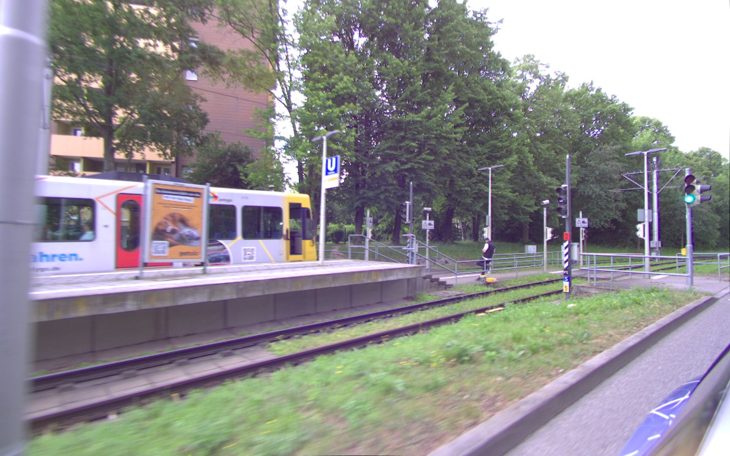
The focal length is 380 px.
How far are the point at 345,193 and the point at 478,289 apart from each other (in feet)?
56.2

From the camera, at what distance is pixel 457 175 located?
29281 millimetres

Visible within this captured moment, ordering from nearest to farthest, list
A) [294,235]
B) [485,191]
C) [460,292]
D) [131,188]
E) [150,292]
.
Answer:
[150,292]
[131,188]
[460,292]
[294,235]
[485,191]

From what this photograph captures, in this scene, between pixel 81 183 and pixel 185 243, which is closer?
pixel 185 243

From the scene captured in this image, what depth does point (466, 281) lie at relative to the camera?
48.4ft

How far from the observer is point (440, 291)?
41.3 feet

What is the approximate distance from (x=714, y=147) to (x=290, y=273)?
92873 mm

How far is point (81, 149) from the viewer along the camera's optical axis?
100ft

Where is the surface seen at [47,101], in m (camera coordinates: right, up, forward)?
(-2.22, 0.83, 2.68)

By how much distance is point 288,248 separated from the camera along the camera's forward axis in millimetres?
13695

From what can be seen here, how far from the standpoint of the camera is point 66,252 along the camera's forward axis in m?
9.86

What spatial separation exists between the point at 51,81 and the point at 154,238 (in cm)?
674

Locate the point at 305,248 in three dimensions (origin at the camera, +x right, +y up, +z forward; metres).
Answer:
(-2.04, -0.90, 14.21)

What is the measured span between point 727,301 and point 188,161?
2939 cm

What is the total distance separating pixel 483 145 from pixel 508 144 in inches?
93.2

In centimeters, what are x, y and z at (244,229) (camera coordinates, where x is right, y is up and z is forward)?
(-390, -20, 1275)

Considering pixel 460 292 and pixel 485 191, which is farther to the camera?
pixel 485 191

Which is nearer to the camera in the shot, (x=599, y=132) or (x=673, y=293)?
(x=673, y=293)

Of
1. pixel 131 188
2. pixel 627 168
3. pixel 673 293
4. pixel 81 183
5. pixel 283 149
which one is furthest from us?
pixel 627 168

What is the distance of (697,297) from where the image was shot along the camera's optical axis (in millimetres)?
7729

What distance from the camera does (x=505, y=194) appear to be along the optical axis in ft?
89.1

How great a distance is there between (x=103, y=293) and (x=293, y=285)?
3646 millimetres

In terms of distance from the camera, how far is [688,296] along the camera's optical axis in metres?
7.61
